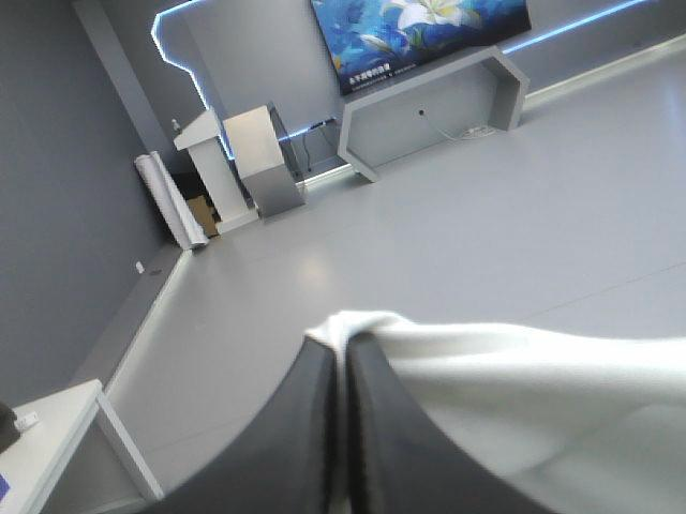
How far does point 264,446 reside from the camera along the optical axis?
0.242 ft

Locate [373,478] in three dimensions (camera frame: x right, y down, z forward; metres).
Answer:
(0.004, 0.032, 0.068)

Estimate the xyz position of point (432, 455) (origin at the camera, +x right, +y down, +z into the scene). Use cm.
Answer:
(1.3, 3.0, 7.2)

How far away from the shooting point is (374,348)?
106mm

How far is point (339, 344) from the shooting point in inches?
4.27

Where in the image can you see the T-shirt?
(536, 397)

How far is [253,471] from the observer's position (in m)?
0.07

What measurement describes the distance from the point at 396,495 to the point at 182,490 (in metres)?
0.02

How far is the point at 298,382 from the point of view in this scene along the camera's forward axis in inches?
3.63

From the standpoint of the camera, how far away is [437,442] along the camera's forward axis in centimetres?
7.6

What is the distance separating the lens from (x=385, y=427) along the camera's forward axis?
0.08 metres

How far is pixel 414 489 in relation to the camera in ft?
0.21
